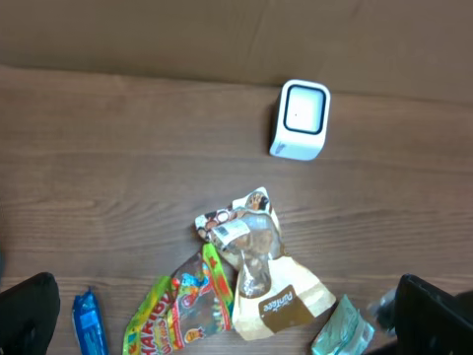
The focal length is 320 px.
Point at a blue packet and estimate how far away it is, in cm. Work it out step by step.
Pixel: (87, 315)
Edge pixels: (74, 326), (101, 320)
Span in the image = sqrt((101 - 74)**2 + (326 - 320)**2) = 28 px
Physical span ~ 3.8 cm
Depth = focal length * physical span / span in the image = 320 * 3.8 / 28 = 43.4 cm
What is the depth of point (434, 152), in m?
0.669
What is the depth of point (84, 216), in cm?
52.0
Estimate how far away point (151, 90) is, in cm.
62.0
